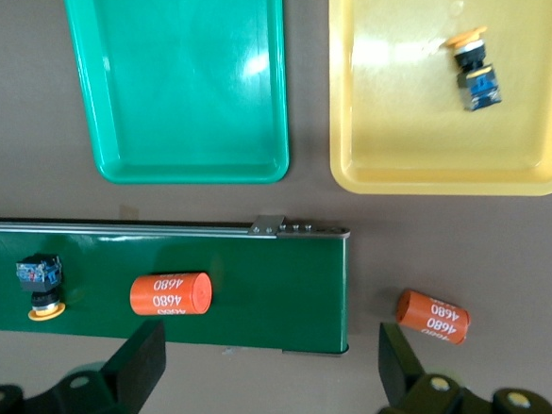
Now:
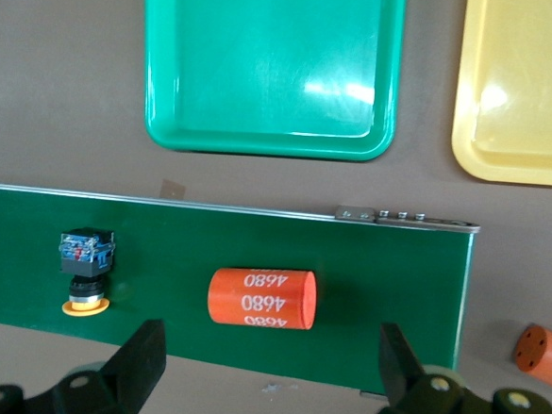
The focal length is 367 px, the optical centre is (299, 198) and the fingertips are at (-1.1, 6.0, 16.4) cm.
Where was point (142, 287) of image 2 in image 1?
[88, 291]
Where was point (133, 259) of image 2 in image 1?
[77, 273]
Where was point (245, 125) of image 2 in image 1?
[177, 159]
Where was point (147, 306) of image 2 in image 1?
[95, 305]
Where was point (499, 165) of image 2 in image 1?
[367, 182]
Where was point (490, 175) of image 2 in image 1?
[360, 190]
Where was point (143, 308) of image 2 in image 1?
[92, 307]
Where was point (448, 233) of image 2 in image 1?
[324, 240]
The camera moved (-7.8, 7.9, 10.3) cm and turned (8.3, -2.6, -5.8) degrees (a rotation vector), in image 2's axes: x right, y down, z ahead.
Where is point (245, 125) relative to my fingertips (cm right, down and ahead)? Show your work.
In image 1: (177, 159)
Lens distortion: small
Without the rotation = (177, 159) rotated by (-8.3, 2.6, 5.8) degrees = (198, 201)
Shift in y = 201 - 125 = 76 px
Pixels from centre = 201 - 198 = 3 px
Depth = (focal length × move down - pixels from centre × move ahead) / shift = (367 × 7.9 - 3 × 10.3) / 76 = (2899.3 - 30.9) / 76 = 2868.4 / 76 = 37.7 cm
Right of the camera = (x - centre x) × depth / focal length = (245 - 299) × 37.7 / 367 = -5.5 cm
Down from the camera = (y - centre y) × depth / focal length = (125 - 198) × 37.7 / 367 = -7.5 cm
Offset = (right, down, depth) - fingertips = (-5.5, -7.5, 37.7) - (-1.1, 6.0, 16.4) = (-4.4, -13.5, 21.3) cm
Between the fingers? no
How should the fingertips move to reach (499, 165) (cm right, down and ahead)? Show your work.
In image 1: (367, 182)
Lens distortion: small
Without the rotation = (367, 182) rotated by (-8.3, 2.6, 5.8) degrees = (383, 243)
Shift in x = 383 - 499 = -116 px
Pixels from centre = 383 - 299 = 84 px
Depth = (focal length × move right - pixels from centre × move ahead) / shift = (367 × (-7.8) - 84 × 10.3) / (-116) = (-2862.6 - 865.2) / (-116) = -3727.8 / (-116) = 32.1 cm
Right of the camera ≈ 17.7 cm
Down from the camera ≈ -2.9 cm
Offset = (right, down, depth) - fingertips = (17.7, -2.9, 32.1) - (-1.1, 6.0, 16.4) = (18.8, -8.9, 15.7) cm
Between the fingers? no
